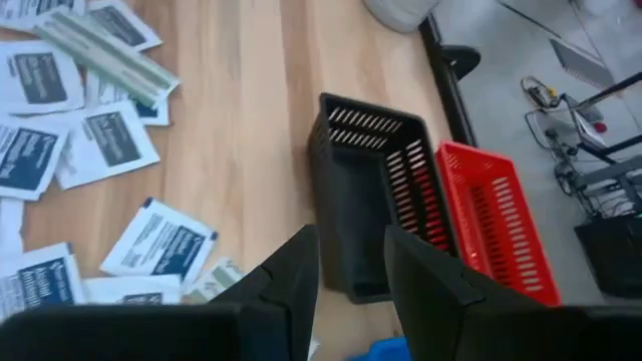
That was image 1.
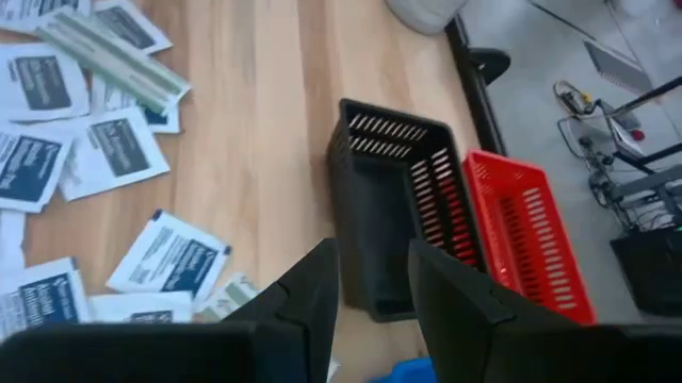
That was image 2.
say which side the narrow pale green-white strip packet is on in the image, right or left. left
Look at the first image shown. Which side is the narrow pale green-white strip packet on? left
